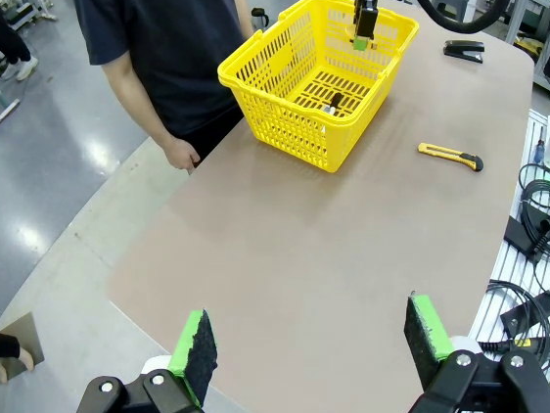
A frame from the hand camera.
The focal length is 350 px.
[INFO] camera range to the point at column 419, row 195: 63.1cm
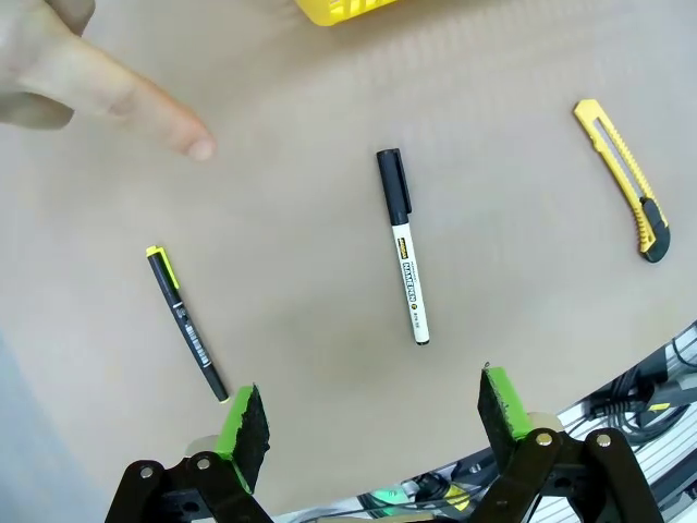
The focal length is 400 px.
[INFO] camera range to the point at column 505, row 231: 26.5cm
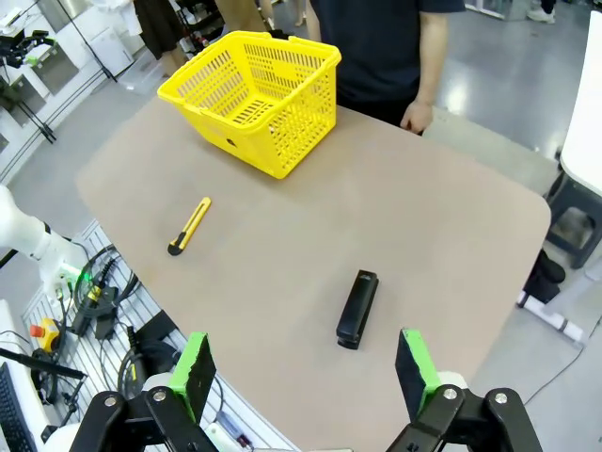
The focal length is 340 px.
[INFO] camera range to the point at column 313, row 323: 53.5cm
